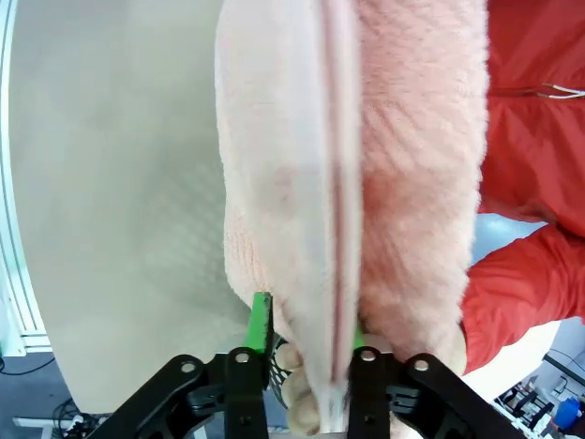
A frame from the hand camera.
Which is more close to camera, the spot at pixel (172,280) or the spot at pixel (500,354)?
The spot at pixel (172,280).
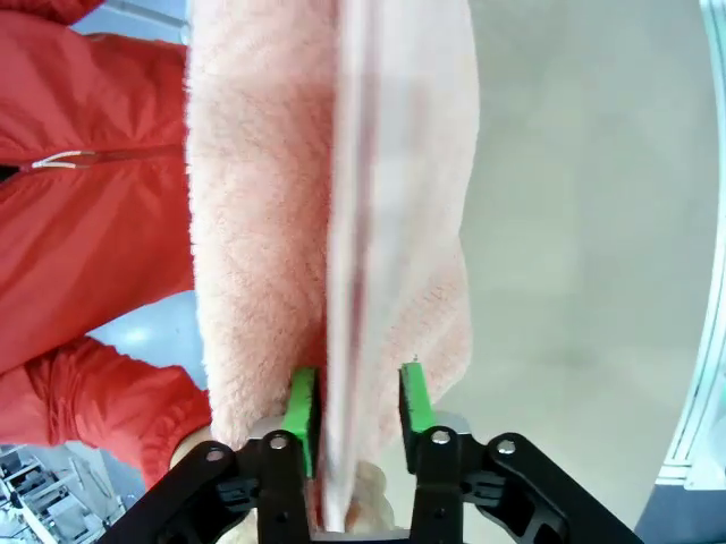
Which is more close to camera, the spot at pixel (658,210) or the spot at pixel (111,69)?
The spot at pixel (111,69).
